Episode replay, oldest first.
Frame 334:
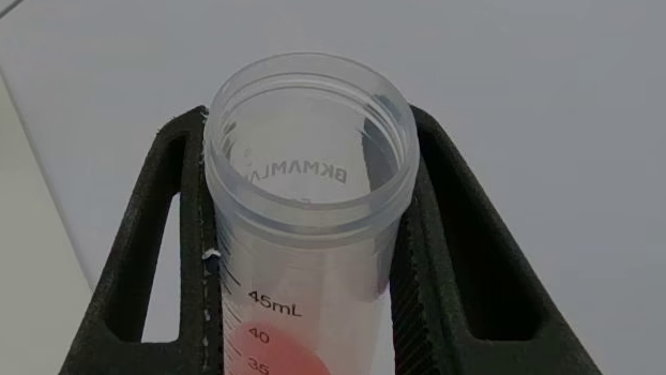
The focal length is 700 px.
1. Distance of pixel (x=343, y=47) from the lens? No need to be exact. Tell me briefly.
Its depth is about 37cm.
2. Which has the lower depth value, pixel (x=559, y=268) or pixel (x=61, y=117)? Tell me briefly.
I'd say pixel (x=559, y=268).
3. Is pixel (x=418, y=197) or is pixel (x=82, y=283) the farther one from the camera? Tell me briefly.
It's pixel (x=82, y=283).
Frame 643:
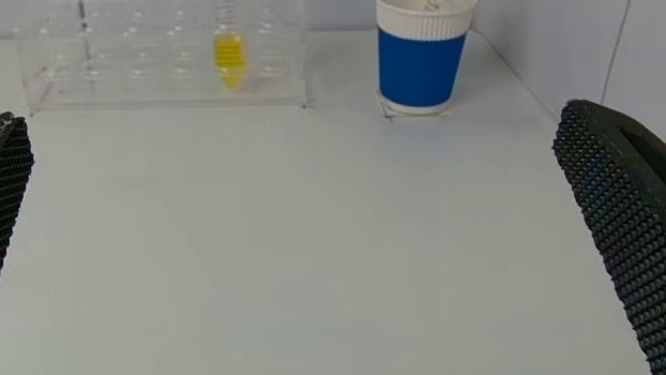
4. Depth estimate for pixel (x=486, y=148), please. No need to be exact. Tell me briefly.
Somewhere near 54cm.
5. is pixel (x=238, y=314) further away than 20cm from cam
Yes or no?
yes
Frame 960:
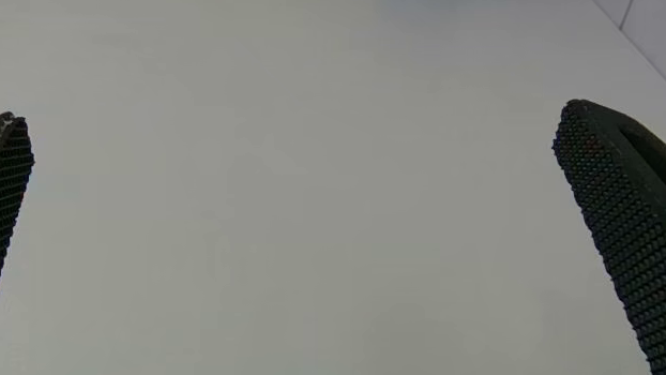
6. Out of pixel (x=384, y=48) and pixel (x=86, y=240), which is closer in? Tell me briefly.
Closer: pixel (x=86, y=240)
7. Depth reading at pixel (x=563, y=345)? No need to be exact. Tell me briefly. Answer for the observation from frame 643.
Depth: 38cm.
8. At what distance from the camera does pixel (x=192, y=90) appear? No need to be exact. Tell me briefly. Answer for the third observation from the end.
About 39cm from the camera.
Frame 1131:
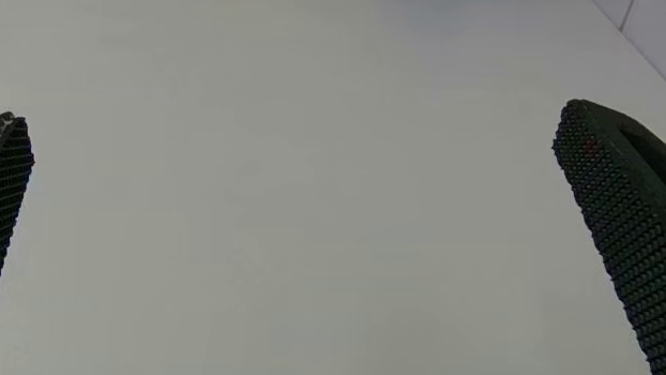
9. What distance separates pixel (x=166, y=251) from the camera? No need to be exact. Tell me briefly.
I'd say 29cm.
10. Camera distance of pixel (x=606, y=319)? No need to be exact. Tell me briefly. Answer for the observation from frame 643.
Somewhere near 40cm.
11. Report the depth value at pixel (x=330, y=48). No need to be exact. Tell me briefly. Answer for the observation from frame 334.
Somewhere near 37cm.
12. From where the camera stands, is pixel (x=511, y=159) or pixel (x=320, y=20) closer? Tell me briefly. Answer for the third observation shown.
Pixel (x=511, y=159) is closer.
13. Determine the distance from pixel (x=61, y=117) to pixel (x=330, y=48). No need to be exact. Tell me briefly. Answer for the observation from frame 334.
About 18cm, straight-line.
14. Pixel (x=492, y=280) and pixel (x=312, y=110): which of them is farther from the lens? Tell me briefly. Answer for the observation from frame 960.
Looks like pixel (x=312, y=110).
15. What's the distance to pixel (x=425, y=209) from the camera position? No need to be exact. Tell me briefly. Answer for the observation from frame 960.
Somewhere near 33cm.
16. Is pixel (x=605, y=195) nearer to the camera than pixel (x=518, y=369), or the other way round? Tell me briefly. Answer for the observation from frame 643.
The nearer one is pixel (x=605, y=195).
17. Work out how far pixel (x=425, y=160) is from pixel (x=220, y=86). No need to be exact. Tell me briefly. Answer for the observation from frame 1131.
My estimate is 12cm.
